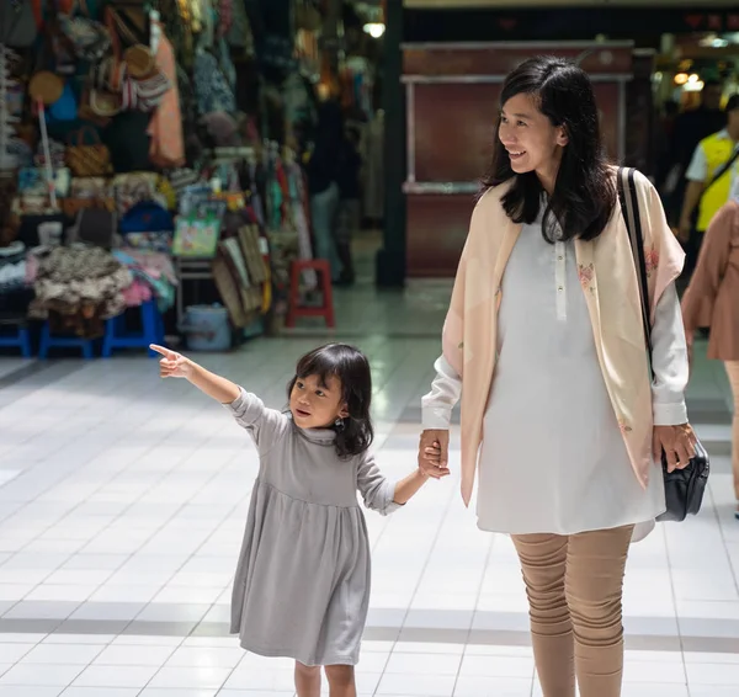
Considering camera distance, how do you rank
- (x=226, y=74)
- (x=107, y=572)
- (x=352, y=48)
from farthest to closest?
(x=352, y=48) > (x=226, y=74) > (x=107, y=572)

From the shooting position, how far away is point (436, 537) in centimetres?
552

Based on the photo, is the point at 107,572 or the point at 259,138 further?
the point at 259,138

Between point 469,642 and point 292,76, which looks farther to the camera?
point 292,76

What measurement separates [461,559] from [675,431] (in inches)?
89.9

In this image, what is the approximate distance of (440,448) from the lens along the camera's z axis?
3.14 metres

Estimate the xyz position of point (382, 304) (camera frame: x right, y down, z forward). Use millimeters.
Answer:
(119, -404, 12906)

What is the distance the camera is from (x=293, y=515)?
3.29 m

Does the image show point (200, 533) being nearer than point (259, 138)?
Yes

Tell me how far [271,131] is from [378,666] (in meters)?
10.7

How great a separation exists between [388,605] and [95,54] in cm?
696

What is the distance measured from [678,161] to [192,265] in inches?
234

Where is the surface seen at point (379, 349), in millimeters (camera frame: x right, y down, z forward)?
(78, 5, 10359)

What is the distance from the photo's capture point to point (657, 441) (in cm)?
305

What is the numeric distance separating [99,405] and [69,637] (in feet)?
13.1

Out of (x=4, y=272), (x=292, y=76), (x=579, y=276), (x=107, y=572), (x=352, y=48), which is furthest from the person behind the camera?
(x=352, y=48)

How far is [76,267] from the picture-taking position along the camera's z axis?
9625 mm

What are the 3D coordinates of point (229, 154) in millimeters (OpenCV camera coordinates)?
(-1157, -1606, 11570)

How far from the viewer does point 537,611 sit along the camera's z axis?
3.26 meters

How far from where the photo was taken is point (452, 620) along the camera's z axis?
4504 mm

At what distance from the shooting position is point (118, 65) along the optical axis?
1051 centimetres

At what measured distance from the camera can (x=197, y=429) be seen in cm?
762

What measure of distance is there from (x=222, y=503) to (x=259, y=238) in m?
4.98
